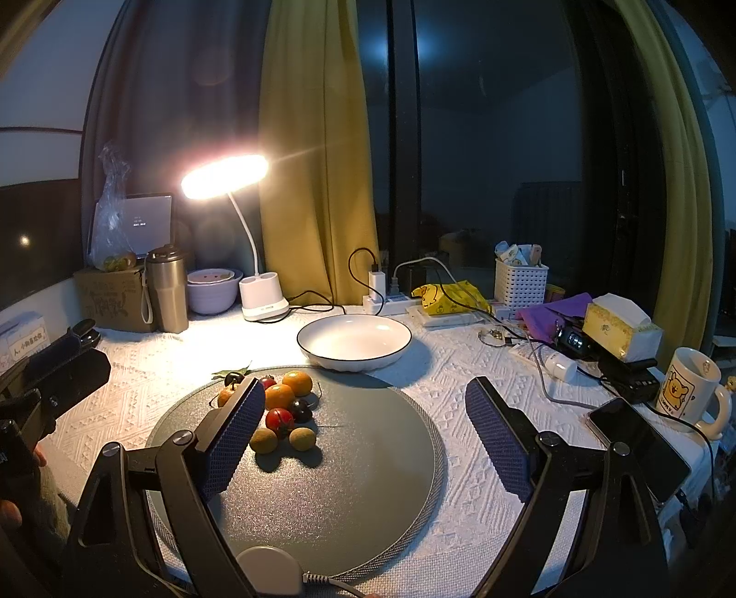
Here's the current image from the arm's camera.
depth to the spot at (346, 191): 0.55 m
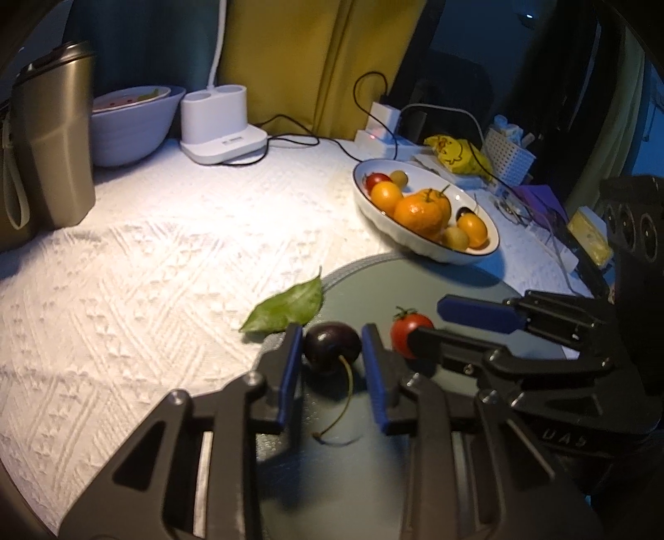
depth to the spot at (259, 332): 0.14 m
